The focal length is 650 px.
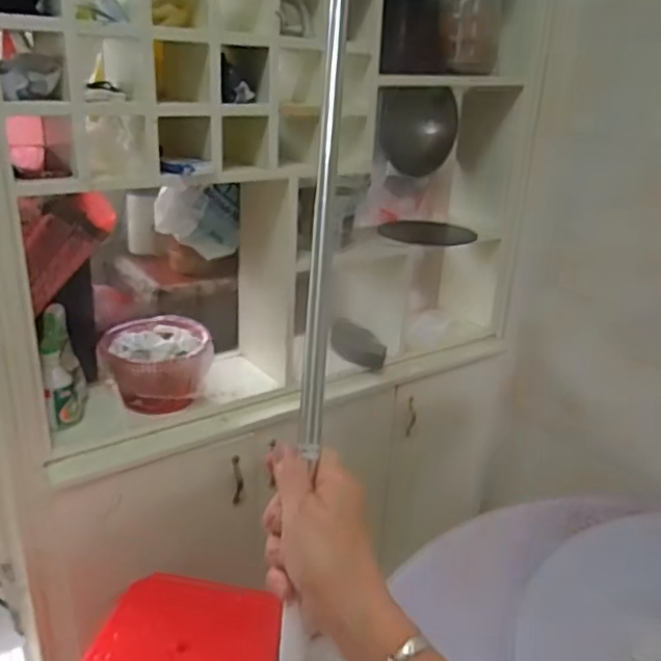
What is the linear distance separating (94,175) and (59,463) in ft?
1.738

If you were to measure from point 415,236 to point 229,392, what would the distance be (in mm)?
861

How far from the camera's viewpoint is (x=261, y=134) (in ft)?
4.306

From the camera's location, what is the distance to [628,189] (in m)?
1.744

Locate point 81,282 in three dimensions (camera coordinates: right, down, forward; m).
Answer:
(-0.539, -0.105, 1.413)

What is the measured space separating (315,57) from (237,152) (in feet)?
0.805

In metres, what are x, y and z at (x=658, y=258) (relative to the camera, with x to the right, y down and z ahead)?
(0.861, -0.190, 1.711)

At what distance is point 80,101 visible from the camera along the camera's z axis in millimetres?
1063

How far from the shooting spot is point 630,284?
1.762m

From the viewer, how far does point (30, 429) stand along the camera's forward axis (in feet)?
3.857

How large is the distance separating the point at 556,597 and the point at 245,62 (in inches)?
42.25

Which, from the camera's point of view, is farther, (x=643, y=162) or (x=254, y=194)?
(x=643, y=162)

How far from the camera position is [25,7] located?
3.339 feet

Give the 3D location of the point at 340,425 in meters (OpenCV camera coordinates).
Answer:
(0.024, 0.232, 1.588)

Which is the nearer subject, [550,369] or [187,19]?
[187,19]

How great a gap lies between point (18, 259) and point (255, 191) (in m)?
0.577

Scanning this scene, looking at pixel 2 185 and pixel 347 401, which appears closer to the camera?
pixel 2 185

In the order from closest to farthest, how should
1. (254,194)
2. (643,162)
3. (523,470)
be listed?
1. (254,194)
2. (643,162)
3. (523,470)

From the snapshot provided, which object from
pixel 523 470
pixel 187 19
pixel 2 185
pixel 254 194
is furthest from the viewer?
pixel 523 470

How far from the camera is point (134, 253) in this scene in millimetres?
2793

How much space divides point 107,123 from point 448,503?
1382 millimetres

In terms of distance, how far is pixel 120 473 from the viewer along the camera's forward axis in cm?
126.4

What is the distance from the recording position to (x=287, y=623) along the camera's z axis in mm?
415
